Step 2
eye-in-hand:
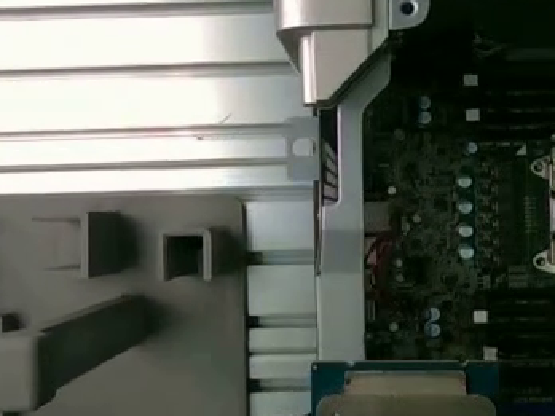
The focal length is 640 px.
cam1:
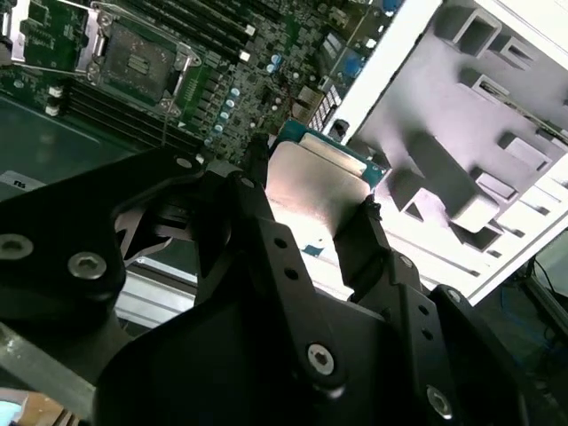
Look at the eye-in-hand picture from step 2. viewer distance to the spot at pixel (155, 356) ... 40.6 centimeters
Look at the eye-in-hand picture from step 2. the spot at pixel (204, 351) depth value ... 40.2 centimeters
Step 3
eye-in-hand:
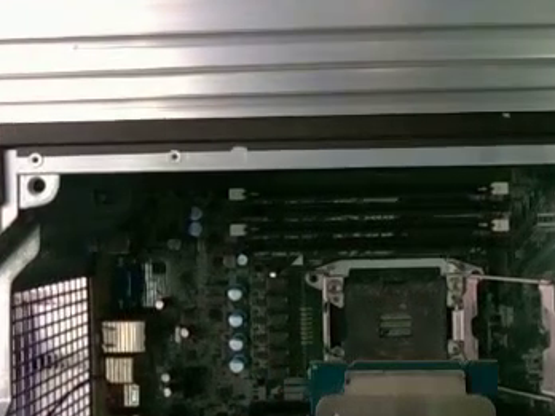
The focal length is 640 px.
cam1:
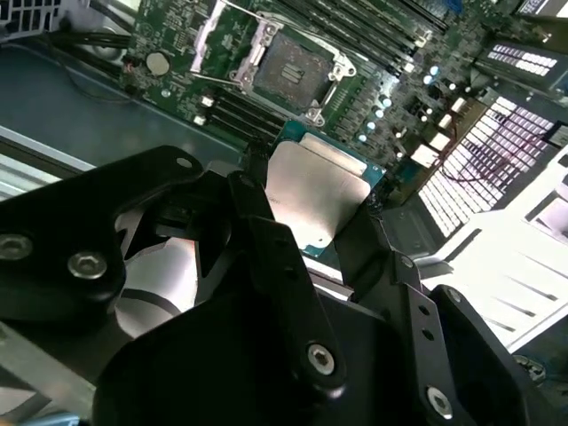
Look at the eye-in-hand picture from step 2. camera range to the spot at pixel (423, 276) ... 36.5 centimeters
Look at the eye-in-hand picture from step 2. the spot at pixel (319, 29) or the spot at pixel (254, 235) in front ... the spot at pixel (319, 29)
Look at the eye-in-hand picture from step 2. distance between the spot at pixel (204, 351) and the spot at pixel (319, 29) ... 23.9 centimeters
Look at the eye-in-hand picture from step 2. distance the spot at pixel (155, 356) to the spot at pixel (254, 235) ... 9.6 centimeters
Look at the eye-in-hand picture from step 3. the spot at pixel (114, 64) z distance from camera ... 41.0 centimeters
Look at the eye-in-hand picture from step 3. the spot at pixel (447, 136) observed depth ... 21.3 centimeters
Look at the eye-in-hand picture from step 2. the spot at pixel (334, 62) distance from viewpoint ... 22.9 centimeters
